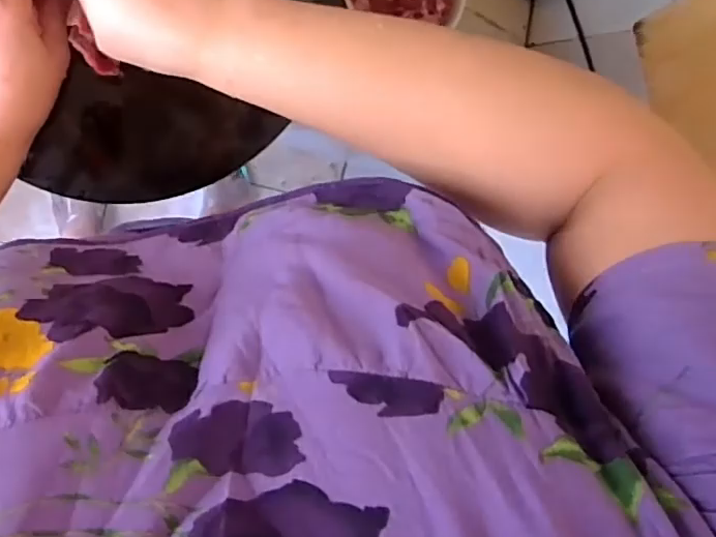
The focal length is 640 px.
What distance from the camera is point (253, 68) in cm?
30.4

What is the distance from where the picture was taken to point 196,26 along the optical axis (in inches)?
11.81

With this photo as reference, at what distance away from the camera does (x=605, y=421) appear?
0.617 ft

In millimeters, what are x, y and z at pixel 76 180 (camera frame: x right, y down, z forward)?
(-194, -60, 408)

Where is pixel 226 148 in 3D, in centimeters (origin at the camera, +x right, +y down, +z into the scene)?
(-9.6, -8.8, 45.5)

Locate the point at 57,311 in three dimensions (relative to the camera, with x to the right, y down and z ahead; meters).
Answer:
(-0.109, 0.018, 0.217)

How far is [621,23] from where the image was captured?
699 mm

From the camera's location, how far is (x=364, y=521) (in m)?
0.166

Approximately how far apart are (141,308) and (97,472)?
0.080m

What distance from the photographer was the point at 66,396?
188 millimetres

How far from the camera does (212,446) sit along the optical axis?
7.40 inches

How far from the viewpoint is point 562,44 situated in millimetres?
834

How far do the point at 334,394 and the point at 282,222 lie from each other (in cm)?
10.1

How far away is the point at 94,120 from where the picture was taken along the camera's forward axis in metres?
0.412
